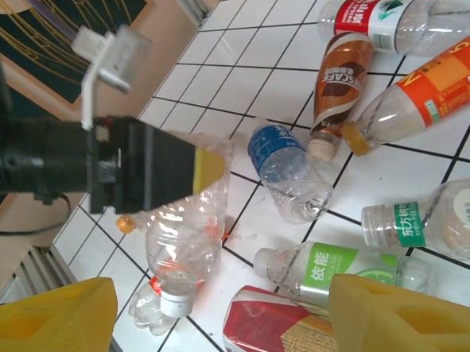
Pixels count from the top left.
If you're looking at the white-capped bottle at pixel (435, 222) in the image and want to look at the orange cap at pixel (352, 135) next, which way do you shift your gaze, right or left? Answer in JSON. Answer: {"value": "left"}
To move the orange cap at pixel (352, 135) onto the spot of the white-capped bottle at pixel (435, 222) by the shortest path, which way does it go in the image, left or right? Answer in JSON. Answer: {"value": "right"}
